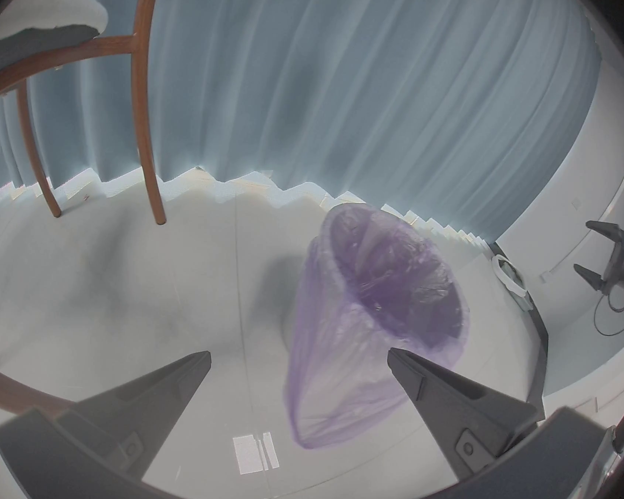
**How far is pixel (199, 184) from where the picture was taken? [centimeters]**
about 53.6 centimetres

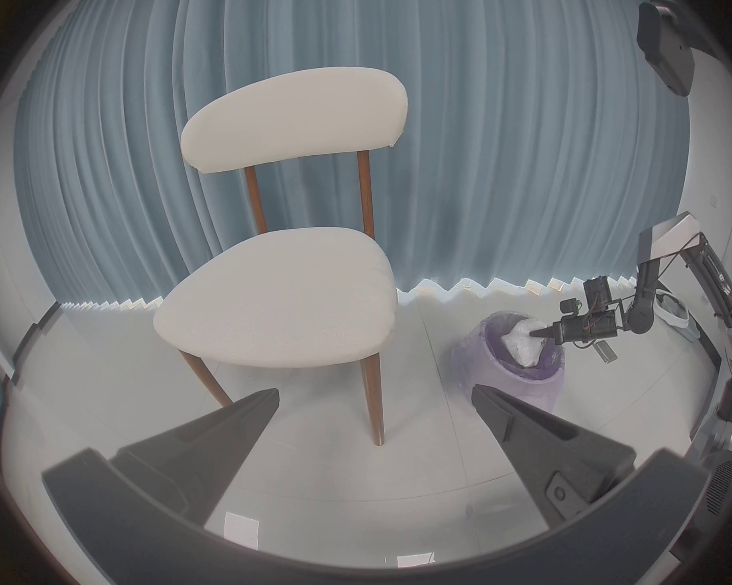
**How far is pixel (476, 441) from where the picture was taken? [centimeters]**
about 45.7 centimetres

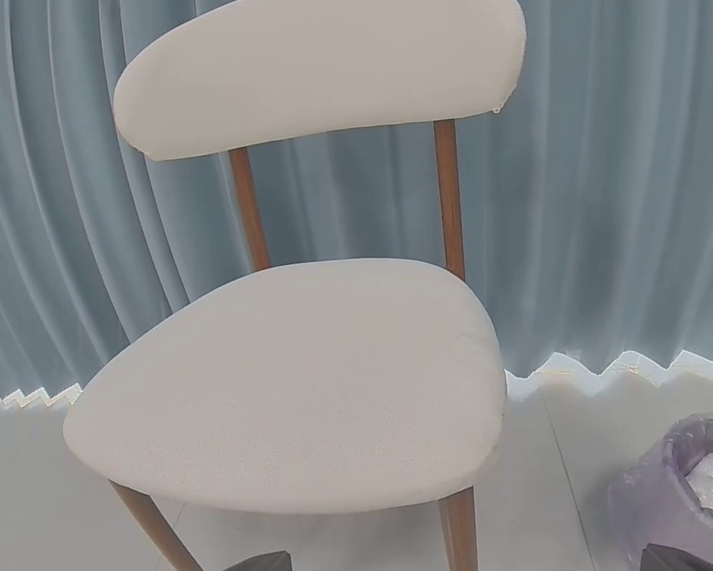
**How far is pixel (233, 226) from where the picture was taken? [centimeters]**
about 81.4 centimetres

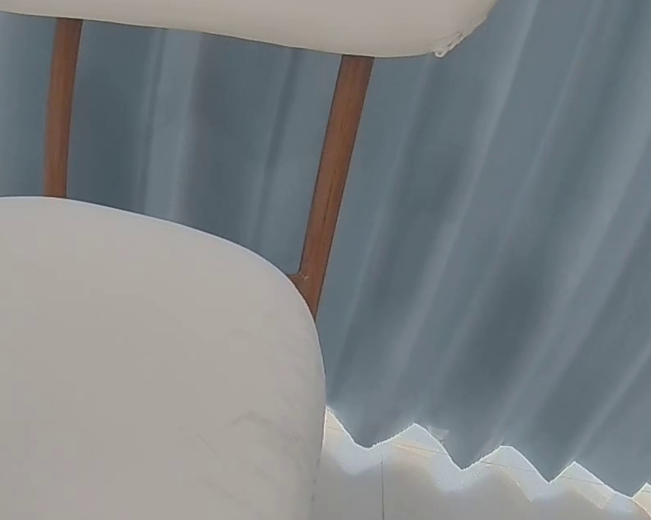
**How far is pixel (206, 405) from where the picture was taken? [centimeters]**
about 16.9 centimetres

